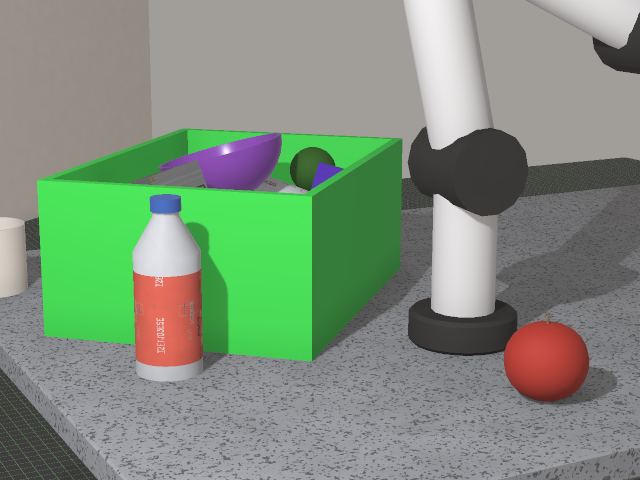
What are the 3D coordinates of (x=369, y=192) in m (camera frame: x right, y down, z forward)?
(0.057, -0.055, 1.492)

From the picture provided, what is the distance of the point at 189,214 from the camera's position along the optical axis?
1.309 m

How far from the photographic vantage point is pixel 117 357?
131.7cm

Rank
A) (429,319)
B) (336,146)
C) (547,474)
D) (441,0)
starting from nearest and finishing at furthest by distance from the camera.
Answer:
(547,474) < (441,0) < (429,319) < (336,146)

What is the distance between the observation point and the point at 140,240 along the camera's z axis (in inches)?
48.75

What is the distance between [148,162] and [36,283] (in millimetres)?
205

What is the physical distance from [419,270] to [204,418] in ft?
1.899

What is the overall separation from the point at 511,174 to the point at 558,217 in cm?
70.7

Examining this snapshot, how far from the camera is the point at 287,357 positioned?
1.313 m

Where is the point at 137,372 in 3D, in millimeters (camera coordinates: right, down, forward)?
(-179, 130, 1265)

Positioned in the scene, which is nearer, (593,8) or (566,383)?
(566,383)

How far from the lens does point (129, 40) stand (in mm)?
6345

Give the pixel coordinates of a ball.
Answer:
(308, 166)

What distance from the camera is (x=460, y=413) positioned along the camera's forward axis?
1.163 meters

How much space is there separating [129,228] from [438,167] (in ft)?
1.060

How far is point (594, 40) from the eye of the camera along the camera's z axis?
1.324 metres

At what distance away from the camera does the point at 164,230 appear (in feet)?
4.024

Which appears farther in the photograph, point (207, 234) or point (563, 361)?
point (207, 234)
